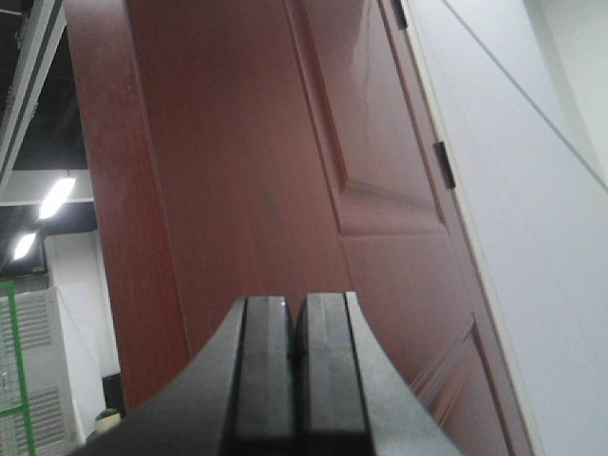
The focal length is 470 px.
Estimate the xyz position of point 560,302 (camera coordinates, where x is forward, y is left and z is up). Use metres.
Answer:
(1.105, -0.621, -0.219)

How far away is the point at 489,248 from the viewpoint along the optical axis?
3.167 feet

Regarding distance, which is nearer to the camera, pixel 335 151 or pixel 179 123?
pixel 179 123

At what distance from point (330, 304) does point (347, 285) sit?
0.794 feet

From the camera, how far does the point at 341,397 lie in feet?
0.26

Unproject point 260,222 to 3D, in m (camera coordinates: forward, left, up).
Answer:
(0.276, 0.019, -0.008)

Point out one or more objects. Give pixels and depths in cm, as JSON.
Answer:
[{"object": "black hinge", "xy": [445, 165], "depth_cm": 96.7}, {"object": "brown door", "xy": [256, 180], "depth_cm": 28.8}]

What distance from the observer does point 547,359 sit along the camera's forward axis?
101.8 centimetres

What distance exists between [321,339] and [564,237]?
1111mm

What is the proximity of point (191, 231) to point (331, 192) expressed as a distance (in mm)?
175

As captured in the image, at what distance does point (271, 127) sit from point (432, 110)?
756 millimetres

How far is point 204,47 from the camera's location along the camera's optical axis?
28.6cm

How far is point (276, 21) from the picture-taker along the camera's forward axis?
1.269 ft

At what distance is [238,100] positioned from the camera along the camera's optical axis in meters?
0.30

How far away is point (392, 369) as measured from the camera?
0.293 feet

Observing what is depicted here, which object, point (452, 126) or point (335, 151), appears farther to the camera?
point (452, 126)

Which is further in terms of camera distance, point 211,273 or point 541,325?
point 541,325

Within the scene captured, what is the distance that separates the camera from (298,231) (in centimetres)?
31.2
